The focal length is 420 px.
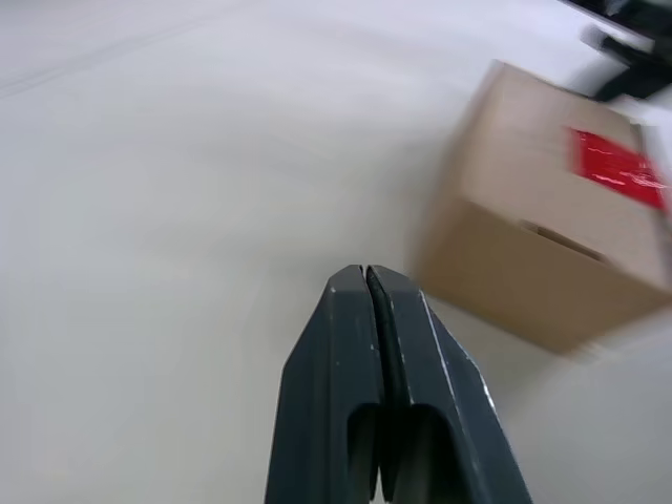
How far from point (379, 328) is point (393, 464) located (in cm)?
2.1

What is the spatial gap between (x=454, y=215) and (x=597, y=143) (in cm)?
10.0

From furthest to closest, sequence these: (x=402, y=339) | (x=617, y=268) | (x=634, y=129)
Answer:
1. (x=634, y=129)
2. (x=617, y=268)
3. (x=402, y=339)

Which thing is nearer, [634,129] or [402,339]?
[402,339]

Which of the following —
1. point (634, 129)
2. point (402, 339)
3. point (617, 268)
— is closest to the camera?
point (402, 339)

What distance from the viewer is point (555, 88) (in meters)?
0.23

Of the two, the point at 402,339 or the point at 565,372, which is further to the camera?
the point at 565,372

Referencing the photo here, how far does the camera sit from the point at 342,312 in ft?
0.23

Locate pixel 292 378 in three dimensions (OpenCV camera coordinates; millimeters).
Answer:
(-7, 19, 62)

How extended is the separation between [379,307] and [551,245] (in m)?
0.10

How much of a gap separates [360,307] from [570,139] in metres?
0.17

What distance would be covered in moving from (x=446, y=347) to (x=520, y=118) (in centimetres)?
16.5

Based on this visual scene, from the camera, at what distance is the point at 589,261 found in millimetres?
145

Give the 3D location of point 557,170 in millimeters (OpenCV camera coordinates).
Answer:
(89, -33, 165)

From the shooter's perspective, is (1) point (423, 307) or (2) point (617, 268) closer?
(1) point (423, 307)

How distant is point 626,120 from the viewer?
220 millimetres

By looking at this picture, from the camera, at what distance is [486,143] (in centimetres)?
16.9

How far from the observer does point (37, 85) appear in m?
0.22

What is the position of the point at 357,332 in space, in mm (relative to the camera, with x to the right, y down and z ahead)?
(3, 12, 65)

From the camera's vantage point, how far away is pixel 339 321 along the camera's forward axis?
6.7 centimetres

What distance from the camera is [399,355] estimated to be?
62 mm

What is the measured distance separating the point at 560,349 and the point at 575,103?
0.429 feet

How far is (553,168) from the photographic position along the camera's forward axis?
0.544ft
